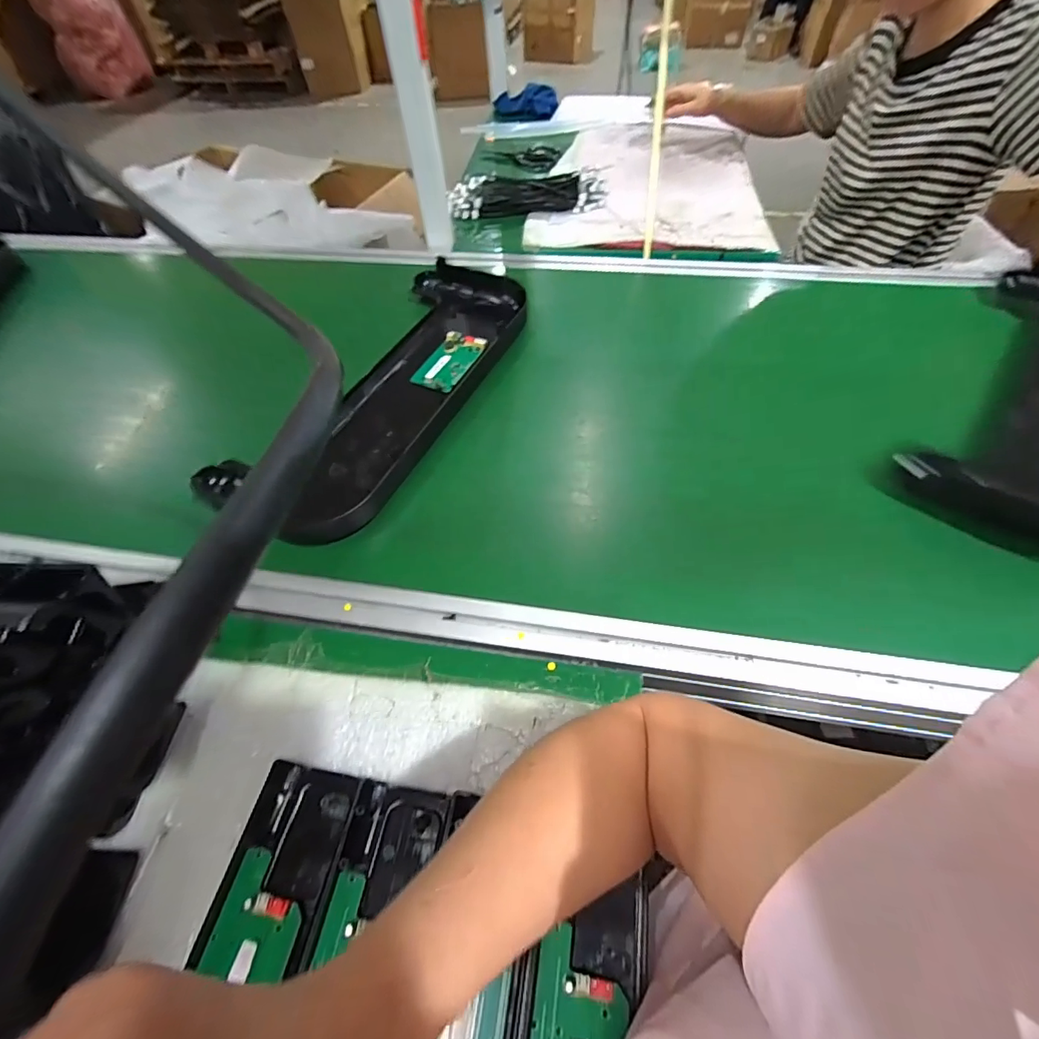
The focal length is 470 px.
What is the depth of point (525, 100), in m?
1.193
